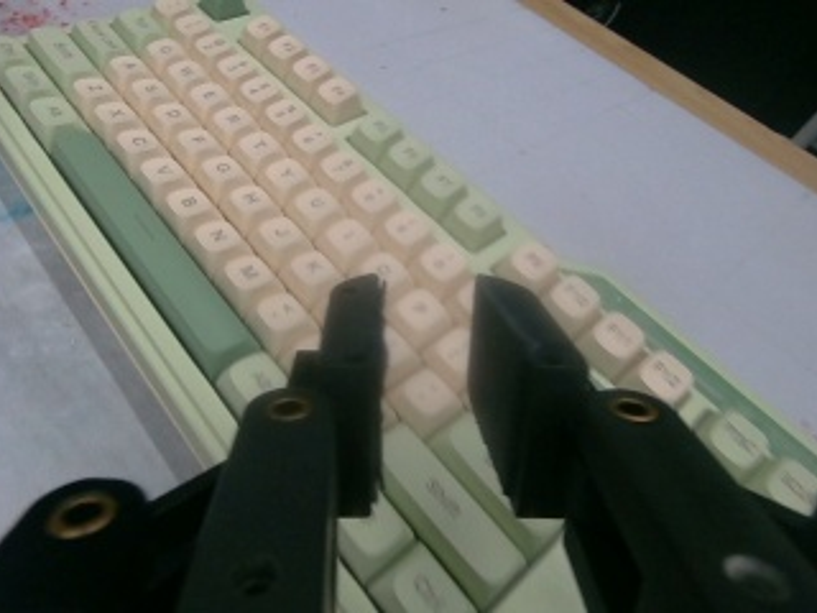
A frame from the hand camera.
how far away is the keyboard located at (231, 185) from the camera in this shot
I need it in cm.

Approximately 20 centimetres

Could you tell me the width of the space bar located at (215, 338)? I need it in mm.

Approximately 16 millimetres

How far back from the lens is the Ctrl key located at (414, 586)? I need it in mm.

Approximately 132 millimetres

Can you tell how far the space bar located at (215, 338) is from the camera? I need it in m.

Approximately 0.16 metres

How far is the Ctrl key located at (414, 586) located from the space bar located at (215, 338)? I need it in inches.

Approximately 3 inches

